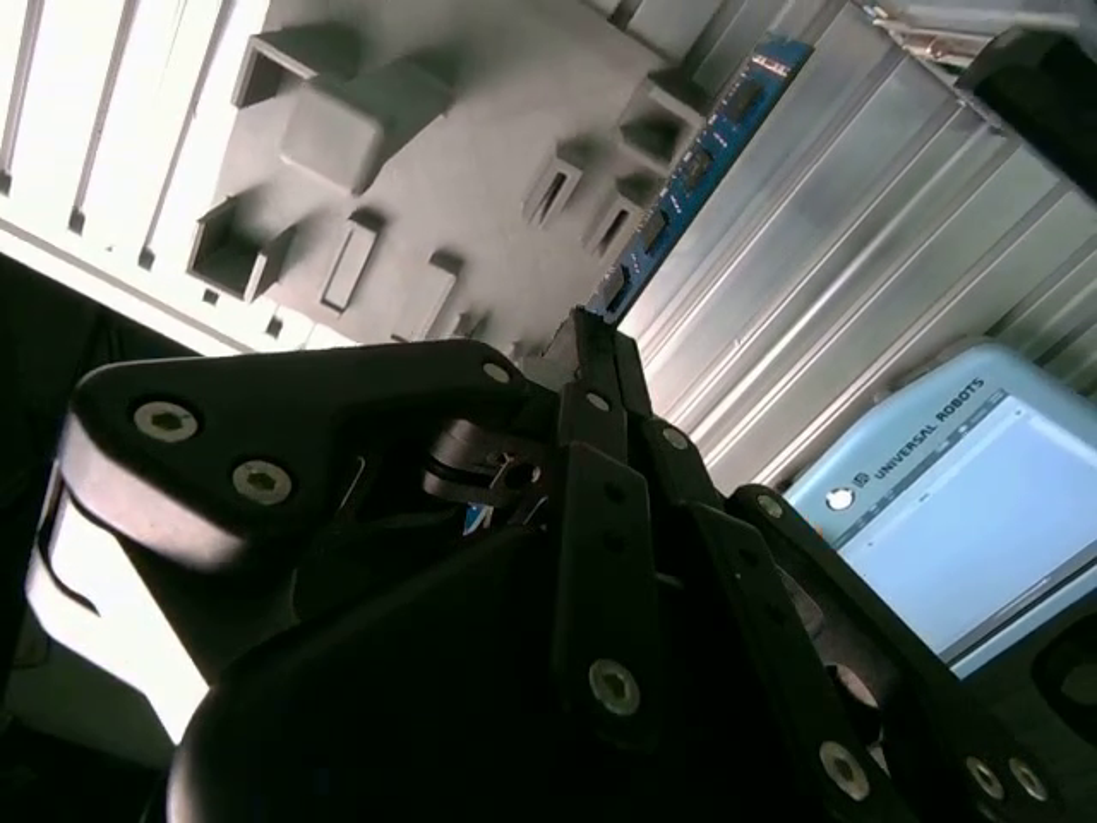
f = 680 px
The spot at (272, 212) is 0.0cm above the table.
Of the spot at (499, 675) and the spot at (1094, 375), the spot at (499, 675) is higher.
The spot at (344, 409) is 28.5cm above the table.
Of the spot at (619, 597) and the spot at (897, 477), the spot at (619, 597) is higher.
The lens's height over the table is 36.1cm.
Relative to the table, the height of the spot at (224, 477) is 30.5cm.
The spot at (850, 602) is 28.5cm above the table.
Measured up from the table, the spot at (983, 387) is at 3.6cm.
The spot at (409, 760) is 32.8cm above the table.
